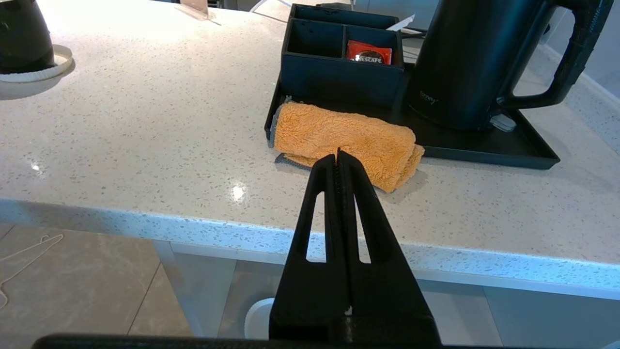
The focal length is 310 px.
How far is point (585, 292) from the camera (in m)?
0.313
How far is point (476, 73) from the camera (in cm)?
36.5
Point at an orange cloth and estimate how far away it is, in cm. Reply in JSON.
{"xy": [315, 130], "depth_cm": 31.8}
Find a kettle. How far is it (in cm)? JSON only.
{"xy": [485, 32], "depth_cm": 33.8}
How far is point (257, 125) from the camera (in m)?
0.384
